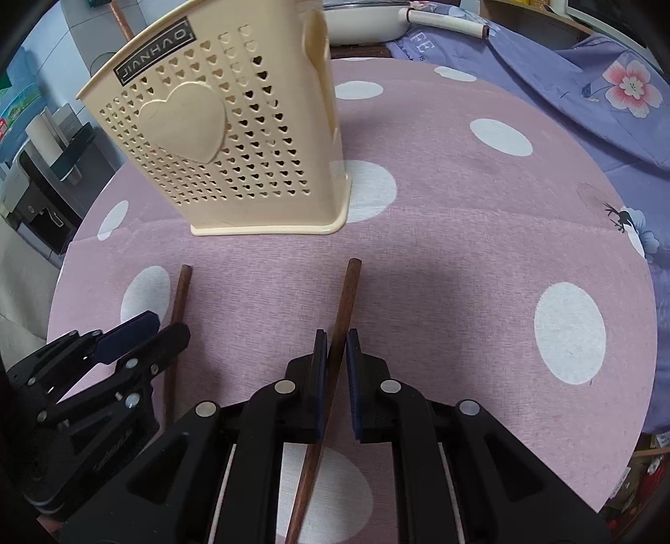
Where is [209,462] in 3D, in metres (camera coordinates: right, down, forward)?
(-0.033, 0.051, 0.048)

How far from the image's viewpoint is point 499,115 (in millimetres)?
219

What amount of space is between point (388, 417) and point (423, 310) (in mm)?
77

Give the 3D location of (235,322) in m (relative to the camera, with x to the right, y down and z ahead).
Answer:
(-0.062, 0.033, 0.150)

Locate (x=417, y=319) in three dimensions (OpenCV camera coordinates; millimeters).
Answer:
(45, 27, 133)

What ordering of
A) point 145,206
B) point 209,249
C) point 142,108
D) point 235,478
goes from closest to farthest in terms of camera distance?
point 235,478
point 142,108
point 209,249
point 145,206

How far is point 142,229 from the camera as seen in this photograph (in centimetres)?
21.9

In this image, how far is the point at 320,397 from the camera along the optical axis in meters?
0.078

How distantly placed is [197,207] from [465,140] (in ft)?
0.783

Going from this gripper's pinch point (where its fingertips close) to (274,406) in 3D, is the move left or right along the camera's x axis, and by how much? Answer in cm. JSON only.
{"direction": "left", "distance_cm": 1.9}

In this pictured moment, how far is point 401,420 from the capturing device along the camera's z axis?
0.063 m

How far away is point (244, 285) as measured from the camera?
0.162 metres

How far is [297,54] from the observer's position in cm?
7.0

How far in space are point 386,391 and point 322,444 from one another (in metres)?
0.063

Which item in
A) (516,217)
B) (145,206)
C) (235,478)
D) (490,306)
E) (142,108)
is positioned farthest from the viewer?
(145,206)

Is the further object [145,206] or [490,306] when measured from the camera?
[145,206]

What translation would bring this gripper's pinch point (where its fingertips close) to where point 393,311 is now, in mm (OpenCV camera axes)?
(31, -14, 8)

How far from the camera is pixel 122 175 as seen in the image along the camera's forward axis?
0.319 meters

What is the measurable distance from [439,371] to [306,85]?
14.6 cm

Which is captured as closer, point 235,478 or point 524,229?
point 235,478

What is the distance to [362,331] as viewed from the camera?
135mm

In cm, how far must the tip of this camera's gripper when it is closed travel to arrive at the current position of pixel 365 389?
5.0

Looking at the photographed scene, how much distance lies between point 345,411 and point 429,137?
0.231 metres

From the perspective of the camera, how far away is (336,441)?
0.109 meters

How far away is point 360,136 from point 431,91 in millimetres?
151

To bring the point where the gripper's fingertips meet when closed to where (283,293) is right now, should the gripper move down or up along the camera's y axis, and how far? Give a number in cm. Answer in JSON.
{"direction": "up", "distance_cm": 2.2}

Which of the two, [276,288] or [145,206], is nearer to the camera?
[276,288]
